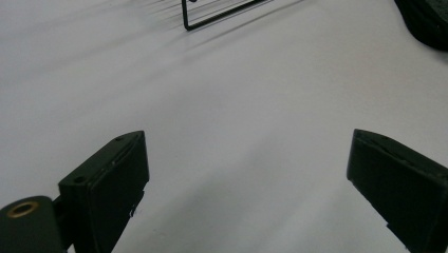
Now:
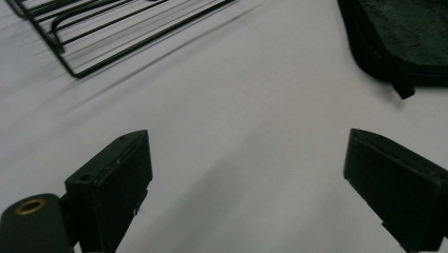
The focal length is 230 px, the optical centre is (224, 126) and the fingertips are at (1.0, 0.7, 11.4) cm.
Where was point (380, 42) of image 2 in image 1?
[438, 17]
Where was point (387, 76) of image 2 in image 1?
[445, 44]
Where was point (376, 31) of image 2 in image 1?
[433, 9]
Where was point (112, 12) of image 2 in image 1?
out of view
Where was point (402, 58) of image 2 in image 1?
out of view
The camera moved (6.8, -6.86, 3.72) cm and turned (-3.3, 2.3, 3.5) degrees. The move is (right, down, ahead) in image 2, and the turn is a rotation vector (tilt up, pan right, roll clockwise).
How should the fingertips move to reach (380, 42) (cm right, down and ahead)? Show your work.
Same point in image 1: (438, 17)
Lens distortion: small
Corrected for the turn = (438, 17) rotated by (3.3, -2.3, -3.5) degrees = (420, -8)
Shift in y = -8 - 42 = -50 px
Pixels from centre = -8 - 126 = -134 px
Depth = (focal length * move down - pixels from centre * move ahead) / shift = (230 * (-6.86) - (-134) * 3.72) / (-50) = (-1577.8 - (-498.48)) / (-50) = -1079.32 / (-50) = 21.6 cm
Right of the camera ≈ 14.8 cm
Down from the camera ≈ -8.0 cm
From the fingertips = (right, down, depth) - fingertips = (14.8, -8.0, 21.6) - (1.0, 0.7, 11.4) = (13.8, -8.7, 10.2) cm
If I closed now, would that point be between the fingertips? no
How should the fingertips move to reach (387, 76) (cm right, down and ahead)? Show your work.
Same point in image 1: (445, 44)
Lens distortion: small
Corrected for the turn = (445, 44) rotated by (3.3, -2.3, -3.5) degrees = (427, 19)
Shift in y = 19 - 76 = -57 px
Pixels from centre = 19 - 126 = -107 px
Depth = (focal length * move down - pixels from centre * move ahead) / shift = (230 * (-6.86) - (-107) * 3.72) / (-57) = (-1577.8 - (-398.04)) / (-57) = -1179.76 / (-57) = 20.7 cm
Right of the camera ≈ 14.8 cm
Down from the camera ≈ -4.6 cm
From the fingertips = (right, down, depth) - fingertips = (14.8, -4.6, 20.7) - (1.0, 0.7, 11.4) = (13.8, -5.3, 9.3) cm
If I closed now, would that point be between the fingertips? no
